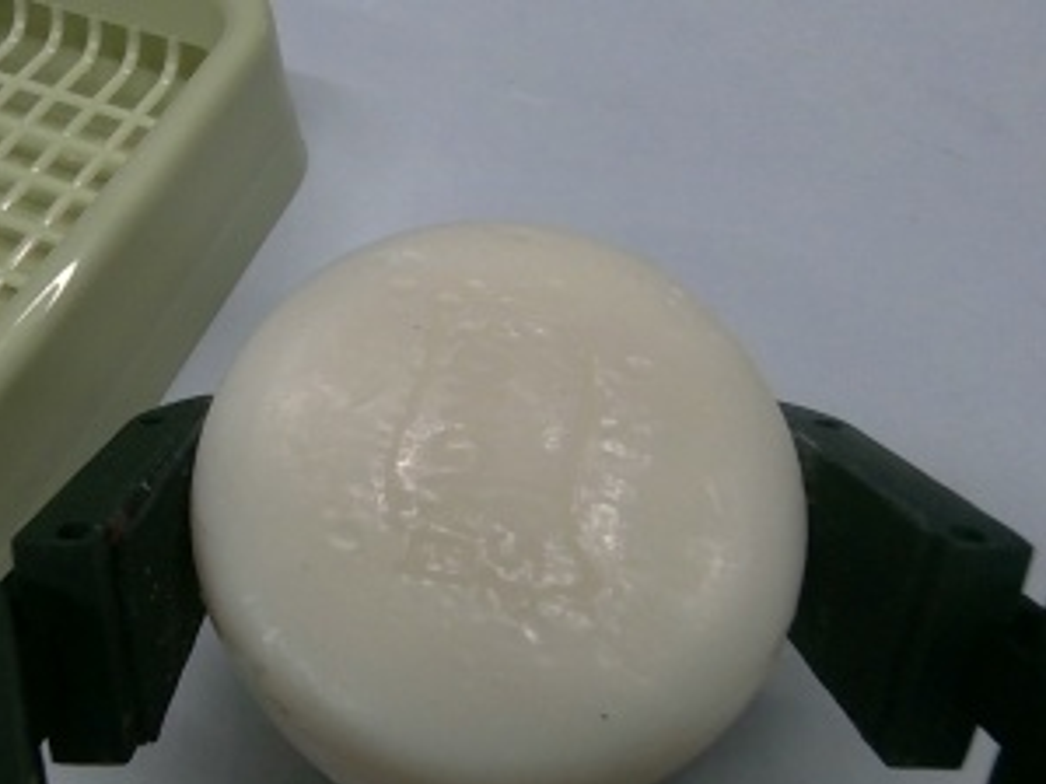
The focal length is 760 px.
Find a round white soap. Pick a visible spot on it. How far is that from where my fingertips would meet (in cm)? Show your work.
Where the fingertips would meet: pixel (475, 463), depth: about 11.2 cm
Round white soap: pixel (502, 533), depth: about 7.0 cm
Forward = object depth - fingertip depth = 7.0 - 11.2 = -4.2 cm
Right of the fingertips: about -0.1 cm
Down from the fingertips: about 0.4 cm
Total distance = sqrt(forward^2 + right^2 + down^2) = sqrt((-4.2)^2 + (-0.1)^2 + 0.4^2) = 4.2 cm
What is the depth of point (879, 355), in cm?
13.4
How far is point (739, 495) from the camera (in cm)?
7.1
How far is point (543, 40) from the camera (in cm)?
17.4
